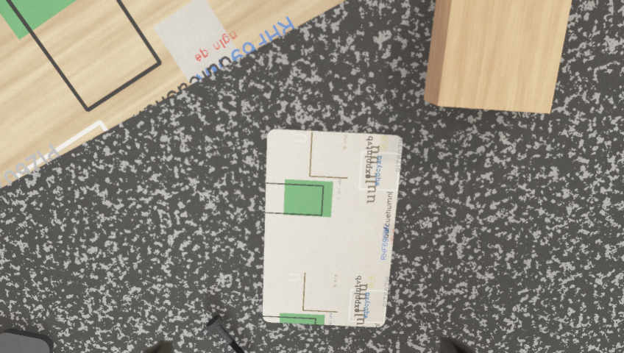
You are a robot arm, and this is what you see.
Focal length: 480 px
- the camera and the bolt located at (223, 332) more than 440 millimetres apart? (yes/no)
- no
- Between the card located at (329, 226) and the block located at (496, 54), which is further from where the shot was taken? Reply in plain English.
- Comparing the block located at (496, 54) with the card located at (329, 226), the object at greater depth is the card.
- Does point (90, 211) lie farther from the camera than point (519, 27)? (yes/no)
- yes
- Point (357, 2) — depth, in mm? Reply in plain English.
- Point (357, 2) appears at a camera distance of 178 millimetres.
